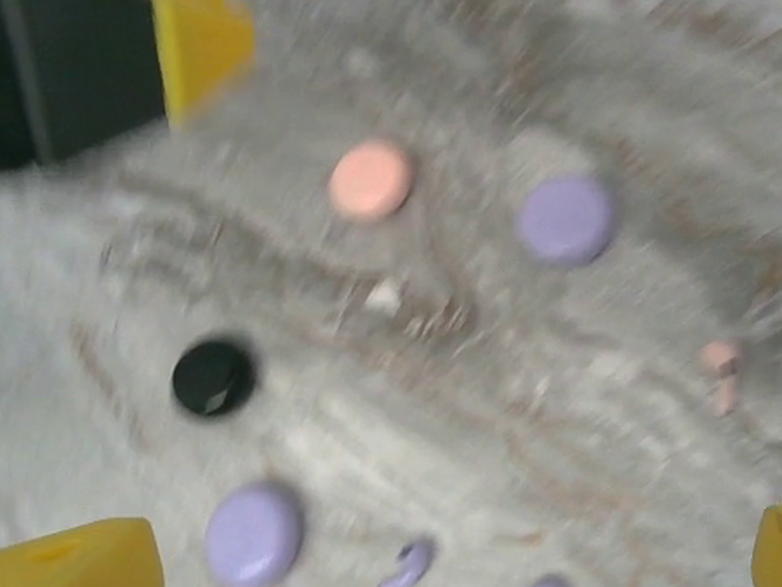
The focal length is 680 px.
**Which direction in the image, down or up, should the purple disc seen at <569, 216> be moved toward the black disc seen at <216, 374>?**
down

**Can you say whether the black disc seen at <216, 374> must move left to come in line with the gripper, which is not moving?**
no

**Looking at the image, is the purple disc seen at <569, 216> to the left or to the right of the gripper's fingertips?**
right

